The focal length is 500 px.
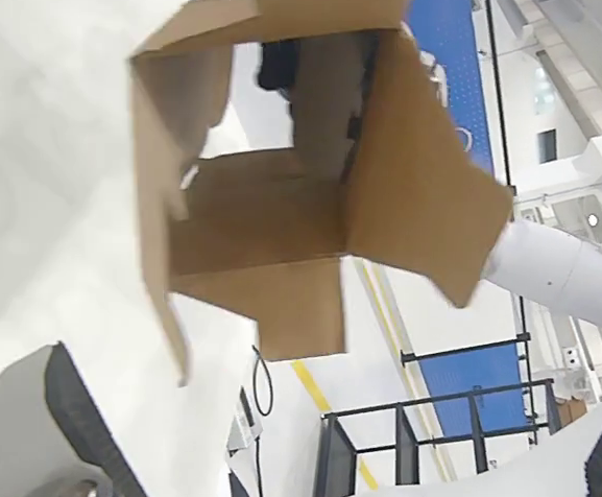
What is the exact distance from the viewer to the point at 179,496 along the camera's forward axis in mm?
401

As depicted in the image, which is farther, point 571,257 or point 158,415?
point 571,257

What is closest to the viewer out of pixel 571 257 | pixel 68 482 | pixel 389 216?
pixel 68 482

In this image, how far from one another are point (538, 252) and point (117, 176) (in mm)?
422

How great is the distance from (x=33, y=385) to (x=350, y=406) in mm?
2776

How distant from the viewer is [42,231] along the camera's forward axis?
1.161ft

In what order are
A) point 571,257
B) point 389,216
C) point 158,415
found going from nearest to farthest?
point 389,216 < point 158,415 < point 571,257

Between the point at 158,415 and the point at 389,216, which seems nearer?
the point at 389,216

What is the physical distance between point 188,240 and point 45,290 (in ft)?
0.63

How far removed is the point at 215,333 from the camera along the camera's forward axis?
53.2cm

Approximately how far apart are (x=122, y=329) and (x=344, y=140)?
0.27 meters

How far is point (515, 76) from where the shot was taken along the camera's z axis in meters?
5.84

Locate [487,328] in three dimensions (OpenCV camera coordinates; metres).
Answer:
(1.469, 0.604, 3.792)

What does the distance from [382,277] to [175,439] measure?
3523mm

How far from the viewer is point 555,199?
532.5 centimetres

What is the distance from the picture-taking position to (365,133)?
183mm

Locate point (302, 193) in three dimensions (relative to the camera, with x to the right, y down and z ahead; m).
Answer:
(0.001, -0.022, 0.217)

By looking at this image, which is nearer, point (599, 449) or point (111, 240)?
point (599, 449)

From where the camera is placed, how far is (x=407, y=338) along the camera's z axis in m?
3.95

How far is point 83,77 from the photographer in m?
0.44

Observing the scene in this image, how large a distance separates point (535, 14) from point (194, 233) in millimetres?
7033

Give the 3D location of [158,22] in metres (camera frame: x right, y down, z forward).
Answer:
(-0.141, -0.222, 0.572)

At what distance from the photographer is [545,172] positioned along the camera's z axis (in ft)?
17.68
